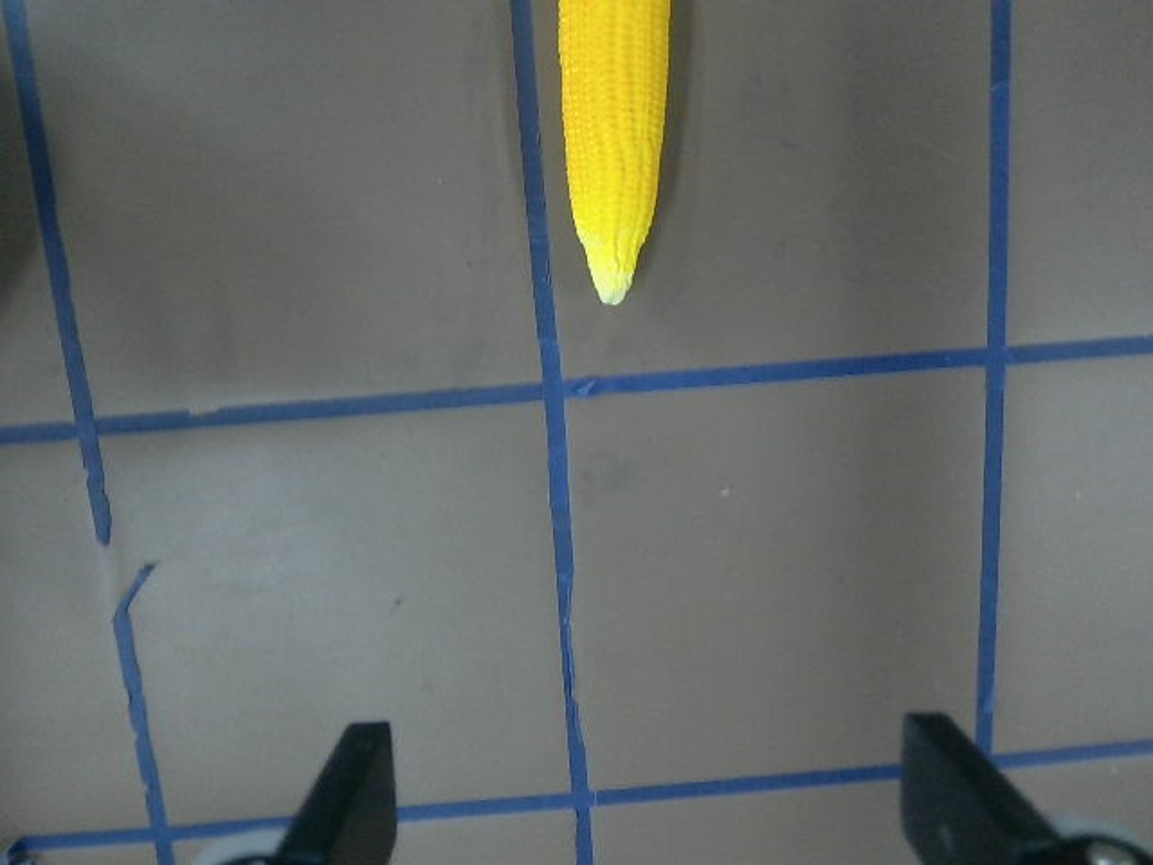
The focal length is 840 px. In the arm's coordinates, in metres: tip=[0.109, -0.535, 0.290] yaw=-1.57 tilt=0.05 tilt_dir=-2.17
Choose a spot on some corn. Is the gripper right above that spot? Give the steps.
Corn: pixel (615, 40)
Where the gripper would land: (586, 474)
Gap right in the image ≈ 0.016 m
Gap up in the image ≈ 0.201 m
Image right, in the arm's axes = (cos(yaw), sin(yaw)) = (cos(-1.57), sin(-1.57)) = (0.001, -1.000)
Image up, in the arm's axes = (-sin(yaw), cos(yaw)) = (1.000, 0.001)
Move = gap right * image right + gap up * image up = 0.016 * (0.001, -1.000) + 0.201 * (1.000, 0.001) = (0.201, -0.016) m
New position = tip + move = (0.109, -0.535) + (0.201, -0.016) = (0.310, -0.551) m
Length of the move = sqrt(0.201^2 + (-0.016)^2) = 0.202 m
Lined up (within 0.02 m)? 0.202 >= 0.02, so no
